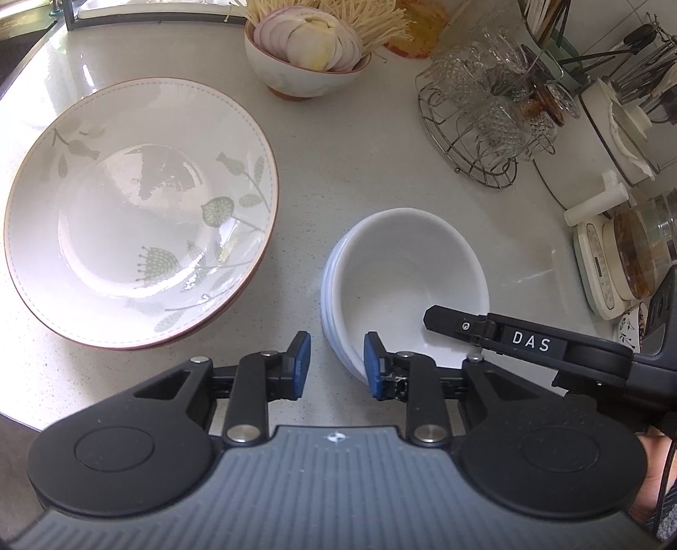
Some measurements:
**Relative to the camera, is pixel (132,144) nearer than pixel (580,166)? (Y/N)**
Y

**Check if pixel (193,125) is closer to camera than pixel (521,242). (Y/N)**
Y

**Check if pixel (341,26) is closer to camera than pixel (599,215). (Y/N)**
Y

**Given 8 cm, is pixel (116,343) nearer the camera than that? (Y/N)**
N

